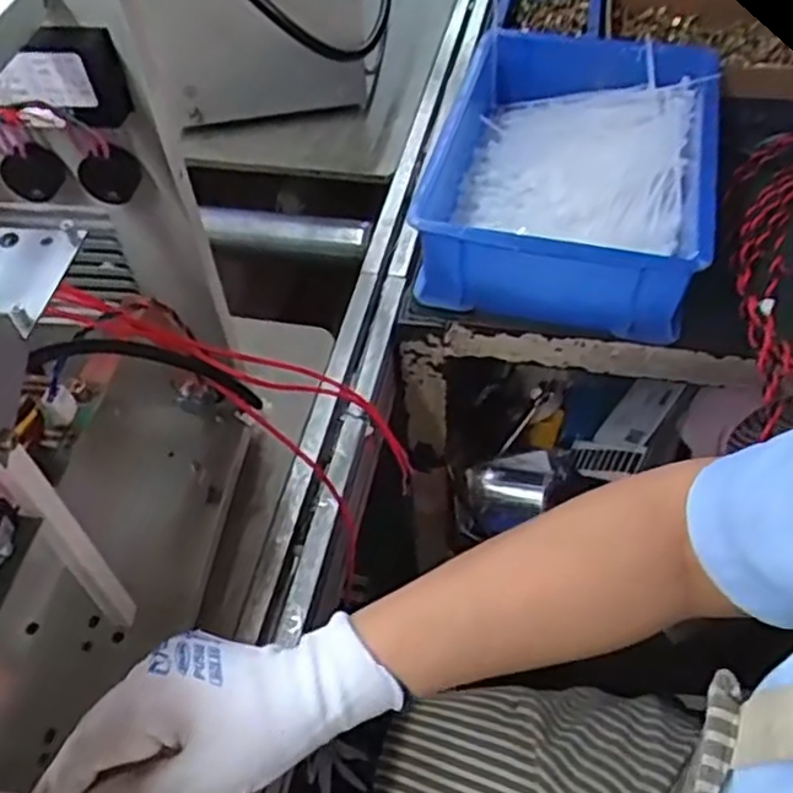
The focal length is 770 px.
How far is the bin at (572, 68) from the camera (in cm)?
63.7
